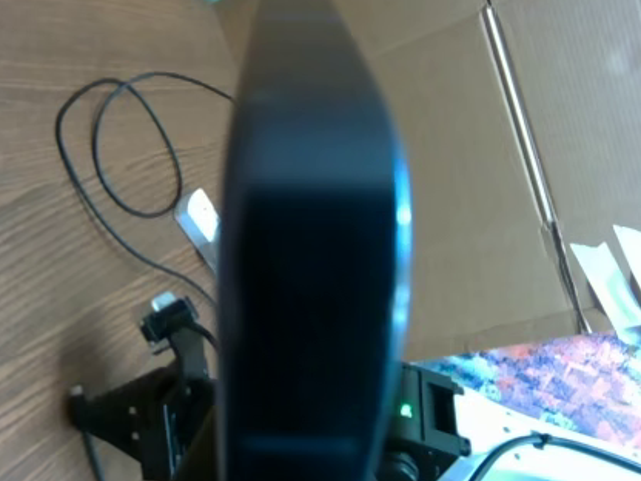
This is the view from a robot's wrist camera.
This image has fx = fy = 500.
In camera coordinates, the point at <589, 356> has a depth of 99.3 centimetres.
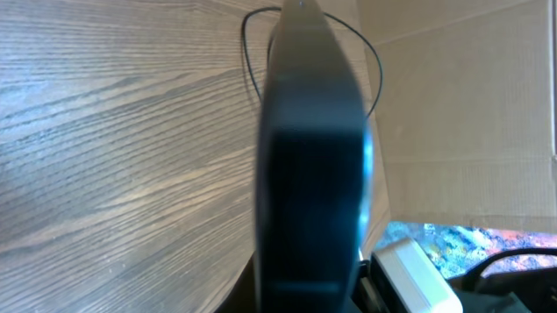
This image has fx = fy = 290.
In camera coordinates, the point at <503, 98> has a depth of 72.7 centimetres.
